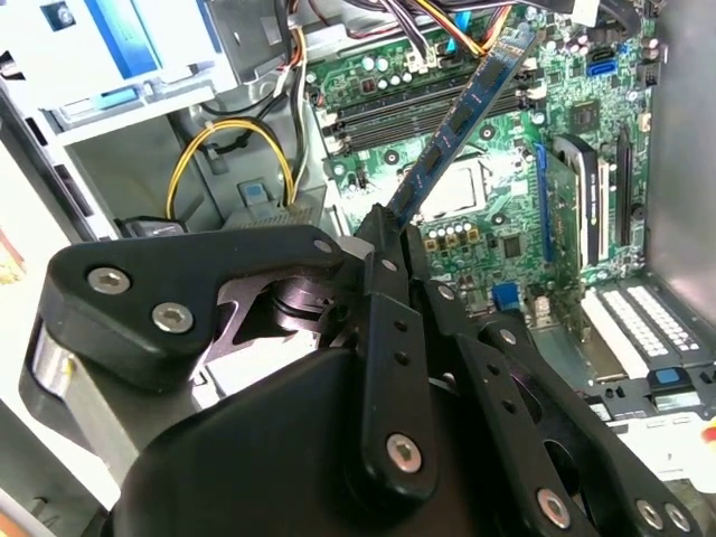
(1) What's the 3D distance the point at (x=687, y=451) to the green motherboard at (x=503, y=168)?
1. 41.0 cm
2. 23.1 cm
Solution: 2
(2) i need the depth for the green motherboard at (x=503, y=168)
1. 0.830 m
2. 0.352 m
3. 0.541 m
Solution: 2
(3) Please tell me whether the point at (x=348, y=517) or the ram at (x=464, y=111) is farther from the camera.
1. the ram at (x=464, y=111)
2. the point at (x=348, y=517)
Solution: 1
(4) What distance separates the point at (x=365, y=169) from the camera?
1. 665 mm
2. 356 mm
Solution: 2
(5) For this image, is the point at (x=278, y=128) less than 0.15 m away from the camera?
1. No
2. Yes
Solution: 1
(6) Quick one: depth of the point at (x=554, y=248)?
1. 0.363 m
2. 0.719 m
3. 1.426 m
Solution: 1
